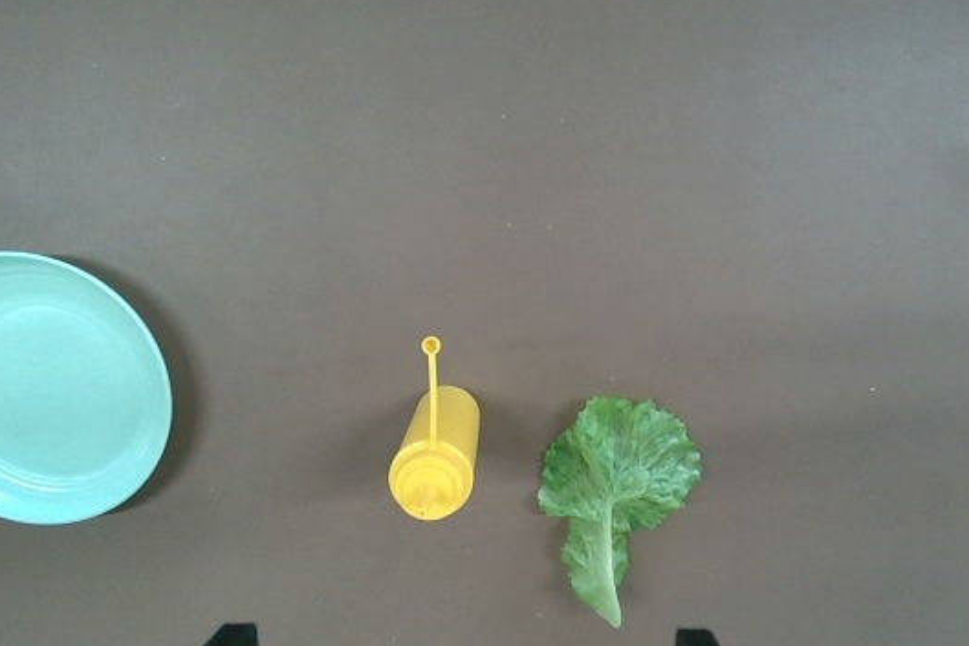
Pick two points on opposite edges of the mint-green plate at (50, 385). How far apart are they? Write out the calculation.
Actual size ≈ 19.5 cm
Opposite edges: (51, 258), (51, 522)
Size in pixels = 522 − 258 = 264 px
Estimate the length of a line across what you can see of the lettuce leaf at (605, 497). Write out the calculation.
Actual size ≈ 13.9 cm
Opposite edges: (568, 566), (655, 407)
Size in pixels = √((655 − 568)² + (566 − 407)²) = 181 px
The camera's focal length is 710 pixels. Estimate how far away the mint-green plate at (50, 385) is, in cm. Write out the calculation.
Depth = focal length × actual size ÷ size in pixels = 710 × 19.5 ÷ 264 = 52.4 cm
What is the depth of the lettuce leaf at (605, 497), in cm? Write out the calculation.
Depth = focal length × actual size ÷ size in pixels = 710 × 13.9 ÷ 181 = 54.5 cm
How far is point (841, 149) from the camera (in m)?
0.499
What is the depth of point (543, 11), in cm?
47.4
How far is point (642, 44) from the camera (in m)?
0.480
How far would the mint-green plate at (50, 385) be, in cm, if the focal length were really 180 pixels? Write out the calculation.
Depth = focal length × actual size ÷ size in pixels = 180 × 19.5 ÷ 264 = 13.3 cm
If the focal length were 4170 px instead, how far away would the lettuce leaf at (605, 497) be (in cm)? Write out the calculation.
Depth = focal length × actual size ÷ size in pixels = 4170 × 13.9 ÷ 181 = 320.2 cm
